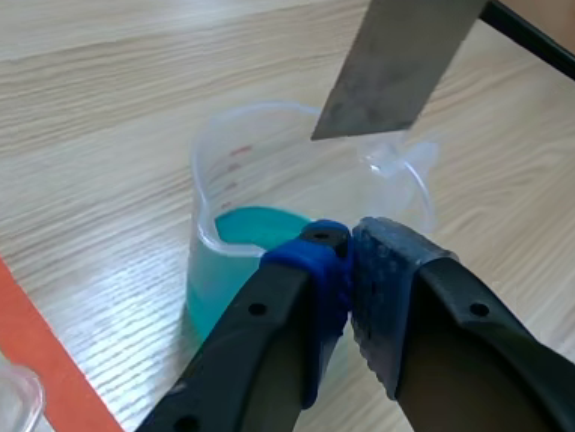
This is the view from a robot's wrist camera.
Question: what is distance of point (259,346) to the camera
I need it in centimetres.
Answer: 7.8

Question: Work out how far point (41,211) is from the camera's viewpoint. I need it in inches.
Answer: 11.7

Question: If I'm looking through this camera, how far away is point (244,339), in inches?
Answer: 3.1

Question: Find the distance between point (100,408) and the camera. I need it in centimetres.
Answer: 23.5

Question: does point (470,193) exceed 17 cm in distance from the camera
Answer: Yes

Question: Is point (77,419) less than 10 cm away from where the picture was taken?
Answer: No

